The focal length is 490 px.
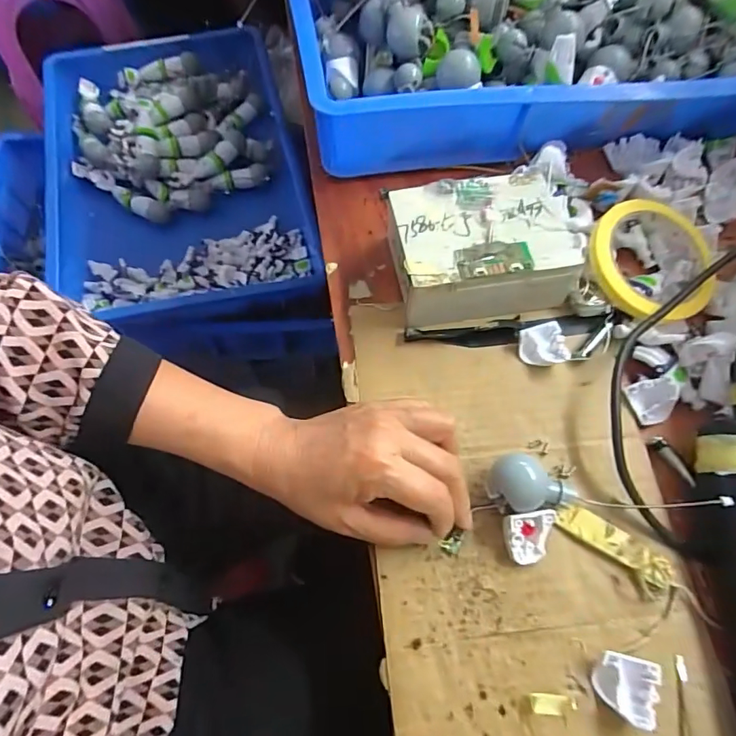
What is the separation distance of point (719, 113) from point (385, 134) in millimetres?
281

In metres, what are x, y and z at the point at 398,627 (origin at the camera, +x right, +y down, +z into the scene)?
(0.019, 0.156, 0.294)

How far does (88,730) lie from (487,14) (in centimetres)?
59.1

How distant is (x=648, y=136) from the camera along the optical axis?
44.0 centimetres

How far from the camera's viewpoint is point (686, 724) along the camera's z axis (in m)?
0.272

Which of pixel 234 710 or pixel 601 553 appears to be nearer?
pixel 601 553

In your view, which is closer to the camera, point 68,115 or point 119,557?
point 119,557

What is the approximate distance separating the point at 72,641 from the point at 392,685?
18.0 centimetres

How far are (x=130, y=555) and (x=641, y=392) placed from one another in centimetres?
36.3

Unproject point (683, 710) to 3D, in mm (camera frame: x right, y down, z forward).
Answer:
(177, 192, 274)

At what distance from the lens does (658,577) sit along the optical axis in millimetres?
294

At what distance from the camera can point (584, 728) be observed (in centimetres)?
27.0

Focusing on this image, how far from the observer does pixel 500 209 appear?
36.0cm

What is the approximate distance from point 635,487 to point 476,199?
0.229m

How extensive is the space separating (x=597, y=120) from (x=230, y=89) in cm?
70.4

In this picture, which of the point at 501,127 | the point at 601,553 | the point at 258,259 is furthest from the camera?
the point at 258,259

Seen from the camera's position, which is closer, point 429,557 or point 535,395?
point 429,557

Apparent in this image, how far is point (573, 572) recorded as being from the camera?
0.999 feet

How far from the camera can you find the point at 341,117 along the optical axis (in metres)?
0.369

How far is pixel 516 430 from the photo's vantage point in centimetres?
34.3

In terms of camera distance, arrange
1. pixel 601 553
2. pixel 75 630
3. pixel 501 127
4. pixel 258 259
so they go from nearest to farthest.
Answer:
1. pixel 75 630
2. pixel 601 553
3. pixel 501 127
4. pixel 258 259

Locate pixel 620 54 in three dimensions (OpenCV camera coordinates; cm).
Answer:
(21.9, -27.1, 42.4)

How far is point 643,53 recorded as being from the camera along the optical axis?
41.8cm
